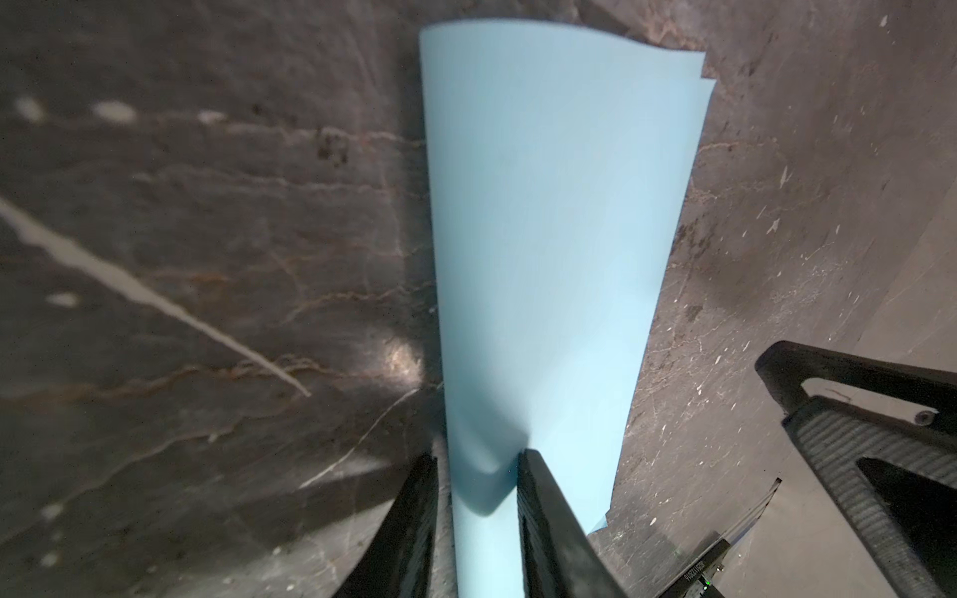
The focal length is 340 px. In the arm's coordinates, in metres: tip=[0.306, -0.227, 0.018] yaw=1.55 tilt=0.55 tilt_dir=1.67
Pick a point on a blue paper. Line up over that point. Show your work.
Blue paper: pixel (566, 113)
Going straight down, the gripper lands at: (472, 473)
Gap right in the image ≈ 0.025 m
Gap up in the image ≈ 0.087 m
Image right, in the arm's axes = (cos(yaw), sin(yaw)) = (cos(1.55), sin(1.55)) = (0.021, 1.000)
Image up, in the arm's axes = (-sin(yaw), cos(yaw)) = (-1.000, 0.021)
Move = gap right × image right + gap up × image up = 0.025 × (0.021, 1.000) + 0.087 × (-1.000, 0.021) = (-0.086, 0.027) m
New position = tip + move = (0.306, -0.227) + (-0.086, 0.027) = (0.220, -0.200) m
Distance to move = √((-0.086)² + 0.027²) = 0.090 m
Lined up before the move (within 0.02 m)? 0.090 ≥ 0.02, so no
